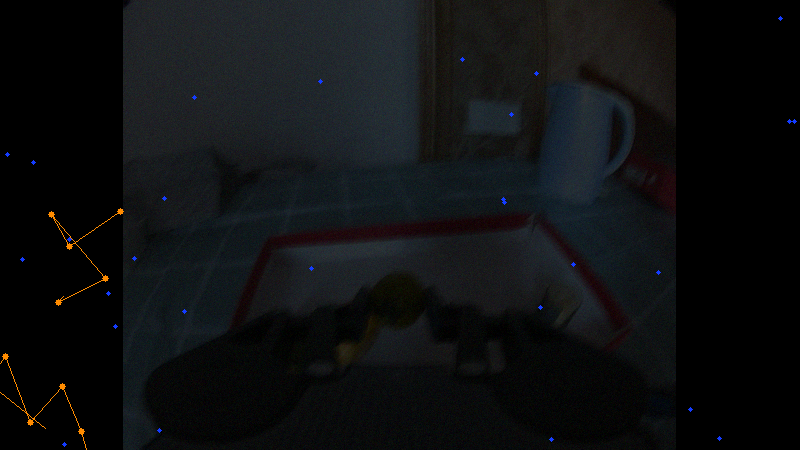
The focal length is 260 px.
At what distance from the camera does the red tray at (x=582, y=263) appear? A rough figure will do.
Approx. 8 inches
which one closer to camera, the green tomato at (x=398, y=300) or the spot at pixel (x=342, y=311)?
The spot at pixel (x=342, y=311)
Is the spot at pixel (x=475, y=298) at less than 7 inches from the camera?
No
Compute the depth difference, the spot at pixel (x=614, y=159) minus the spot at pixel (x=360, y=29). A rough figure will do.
Approx. -5 inches
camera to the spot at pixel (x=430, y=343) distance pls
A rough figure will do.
Approx. 7 inches
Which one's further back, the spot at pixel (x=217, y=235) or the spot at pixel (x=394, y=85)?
The spot at pixel (x=394, y=85)
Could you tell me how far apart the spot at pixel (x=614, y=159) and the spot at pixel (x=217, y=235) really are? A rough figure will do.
Approx. 29 inches
